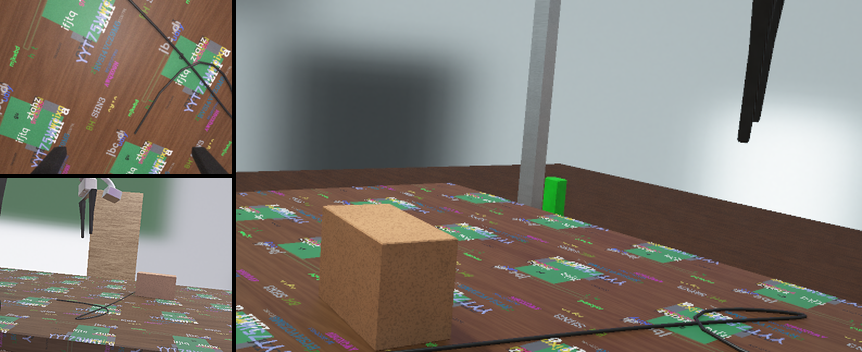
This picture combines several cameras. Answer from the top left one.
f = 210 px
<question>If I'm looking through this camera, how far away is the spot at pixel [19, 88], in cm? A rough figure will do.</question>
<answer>26 cm</answer>
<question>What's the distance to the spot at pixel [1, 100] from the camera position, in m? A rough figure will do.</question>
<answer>0.26 m</answer>
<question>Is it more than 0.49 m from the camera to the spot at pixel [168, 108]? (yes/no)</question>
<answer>no</answer>
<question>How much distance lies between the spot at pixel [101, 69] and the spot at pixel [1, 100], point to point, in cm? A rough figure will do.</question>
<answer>13 cm</answer>
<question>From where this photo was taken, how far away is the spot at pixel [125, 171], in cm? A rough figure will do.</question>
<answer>29 cm</answer>
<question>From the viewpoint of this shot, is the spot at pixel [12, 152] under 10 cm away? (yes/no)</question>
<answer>no</answer>
